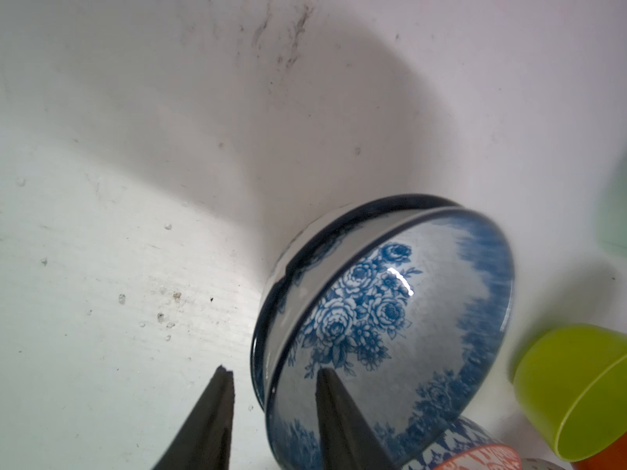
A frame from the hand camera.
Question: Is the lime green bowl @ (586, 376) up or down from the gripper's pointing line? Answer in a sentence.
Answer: It's down in the gripper's frame.

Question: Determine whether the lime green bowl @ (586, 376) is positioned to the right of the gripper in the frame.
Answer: yep

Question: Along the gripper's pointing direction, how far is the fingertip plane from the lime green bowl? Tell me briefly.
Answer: The lime green bowl: 0.064 m.

